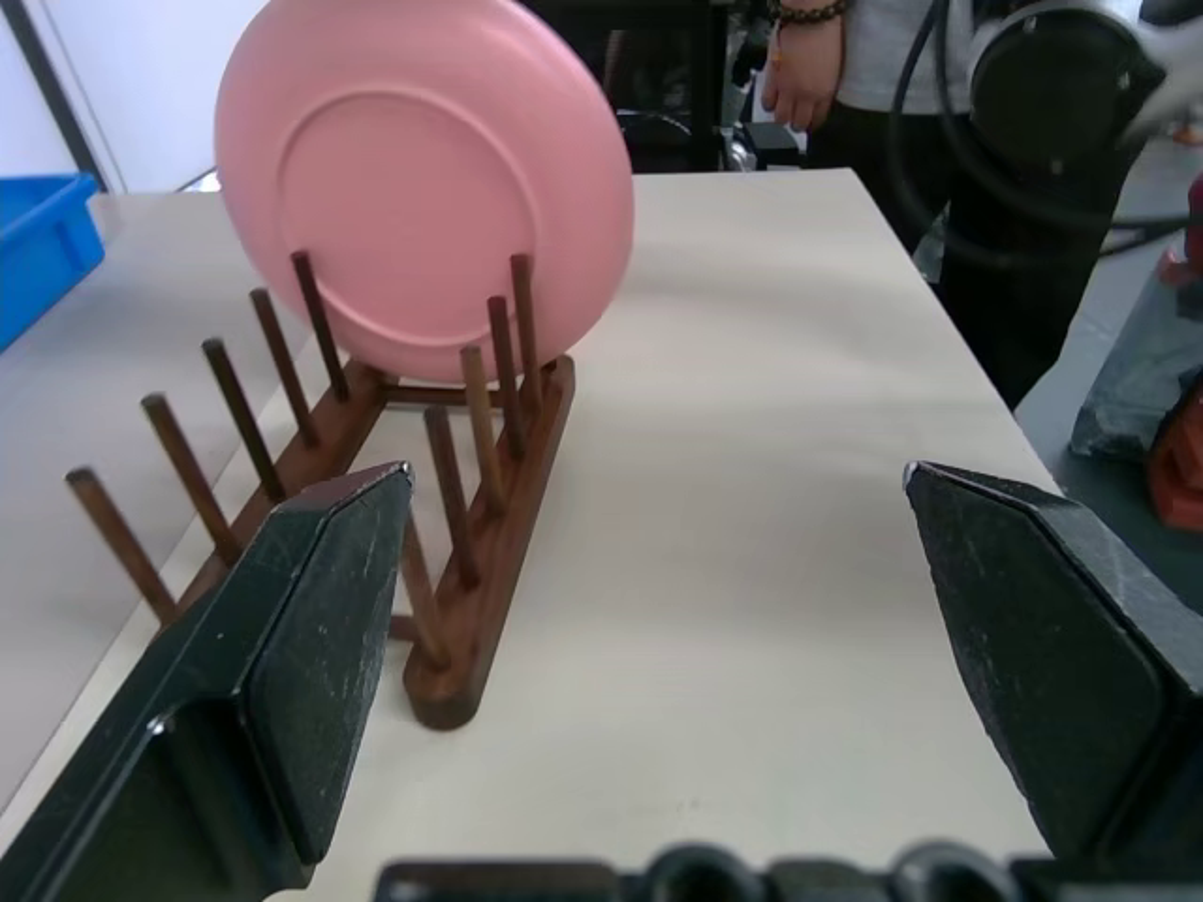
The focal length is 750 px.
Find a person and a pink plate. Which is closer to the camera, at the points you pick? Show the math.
Person: pixel (828, 46), depth ~ 78.0 cm
Pink plate: pixel (423, 179), depth ~ 30.9 cm
Compare the depths: 30.9 < 78.0
Closer to the camera: pink plate
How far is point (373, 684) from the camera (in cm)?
8.7
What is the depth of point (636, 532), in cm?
32.1
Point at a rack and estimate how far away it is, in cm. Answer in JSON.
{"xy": [493, 564], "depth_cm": 29.0}
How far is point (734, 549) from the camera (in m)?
0.310
